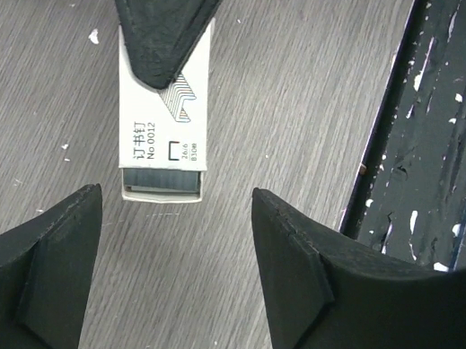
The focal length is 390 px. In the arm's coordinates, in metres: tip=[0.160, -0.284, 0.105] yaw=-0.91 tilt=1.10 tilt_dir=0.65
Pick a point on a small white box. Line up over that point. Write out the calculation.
Small white box: at (162, 115)
Spot straight below the gripper: (175, 195)
Gap right in the image ≈ -0.005 m
Gap up in the image ≈ 0.026 m
Image right, in the arm's axes = (cos(yaw), sin(yaw)) = (cos(-0.91), sin(-0.91)) = (0.614, -0.790)
Image up, in the arm's axes = (-sin(yaw), cos(yaw)) = (0.790, 0.614)
Move = gap right × image right + gap up × image up = -0.005 × (0.614, -0.790) + 0.026 × (0.790, 0.614) = (0.017, 0.020) m
New position = tip + move = (0.160, -0.284) + (0.017, 0.020) = (0.177, -0.264) m
Length of the move = √(0.017² + 0.020²) = 0.026 m
Lined up before the move (within 0.02 m)? 0.026 ≥ 0.02, so no
